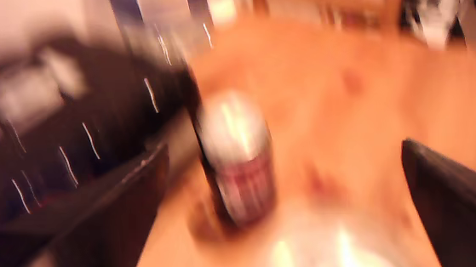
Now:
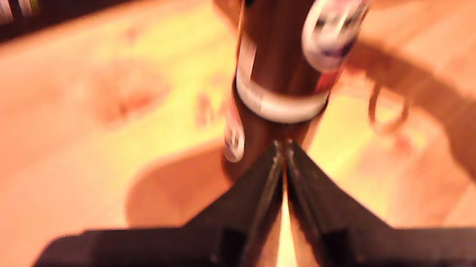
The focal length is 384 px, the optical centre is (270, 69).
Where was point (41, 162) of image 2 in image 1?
out of view
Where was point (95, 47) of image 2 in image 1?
out of view
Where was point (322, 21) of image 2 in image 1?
moved
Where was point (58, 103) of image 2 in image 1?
out of view
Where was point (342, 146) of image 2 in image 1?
out of view
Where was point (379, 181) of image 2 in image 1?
out of view
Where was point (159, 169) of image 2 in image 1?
out of view
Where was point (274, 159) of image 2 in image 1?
on the gripper
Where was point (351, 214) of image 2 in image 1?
on the gripper
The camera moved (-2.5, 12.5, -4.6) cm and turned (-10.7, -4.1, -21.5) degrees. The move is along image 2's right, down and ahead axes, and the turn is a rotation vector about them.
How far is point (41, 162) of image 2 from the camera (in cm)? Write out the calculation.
In image 1: out of view, so can't triangulate
Depth by eye ≈ 29.0 cm
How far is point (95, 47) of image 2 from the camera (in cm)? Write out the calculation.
In image 1: out of view, so can't triangulate
Depth by eye ≈ 37.9 cm
